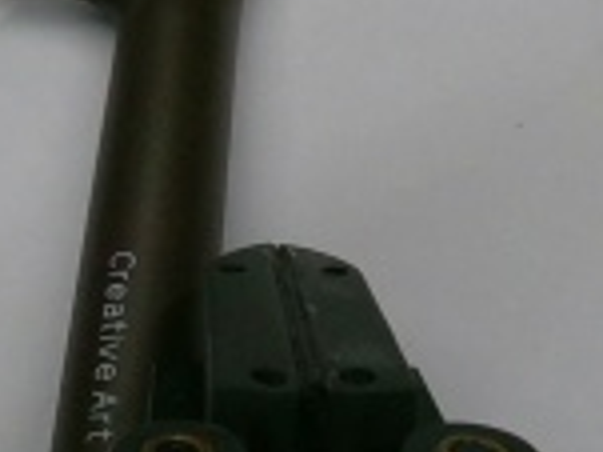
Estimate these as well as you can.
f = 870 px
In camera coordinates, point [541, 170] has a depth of 131 mm.
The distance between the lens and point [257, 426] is 76 mm.
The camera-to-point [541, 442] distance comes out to 110 mm.
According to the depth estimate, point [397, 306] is 120 mm from the camera.
